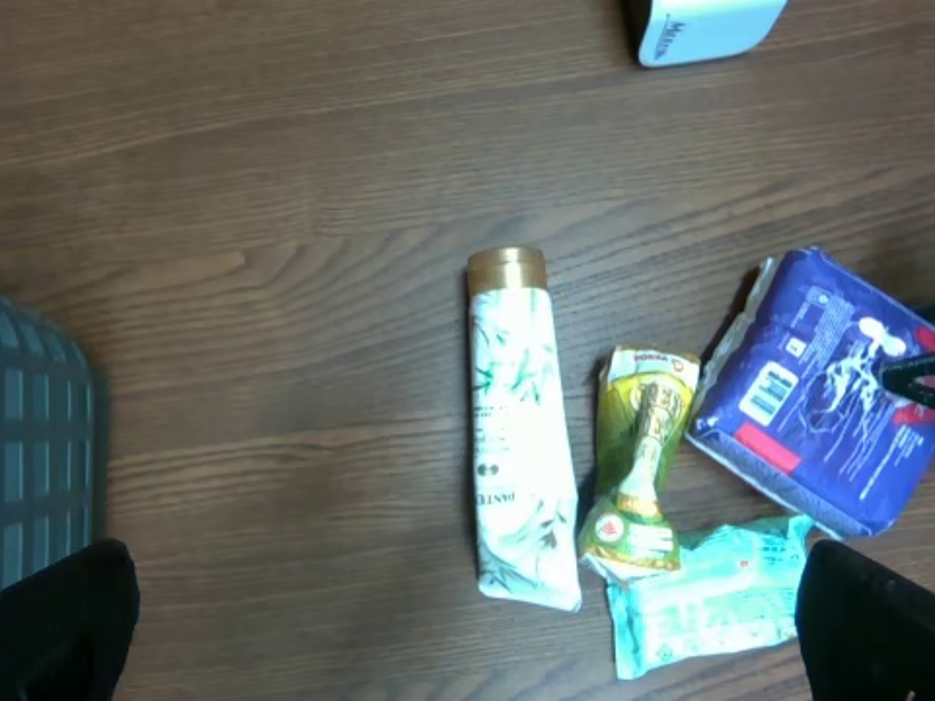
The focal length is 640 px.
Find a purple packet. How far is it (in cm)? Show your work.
Position in the image: (822, 392)
Opposite edges: (765, 493), (891, 296)
Span in the image = sqrt((891 - 765)^2 + (493 - 296)^2) = 234 px
Real span: about 13.4 cm
Depth = focal length * real span / span in the image = 640 * 13.4 / 234 = 36.6 cm
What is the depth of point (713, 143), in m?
0.434
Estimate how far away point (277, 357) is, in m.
0.411
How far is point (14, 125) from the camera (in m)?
0.427
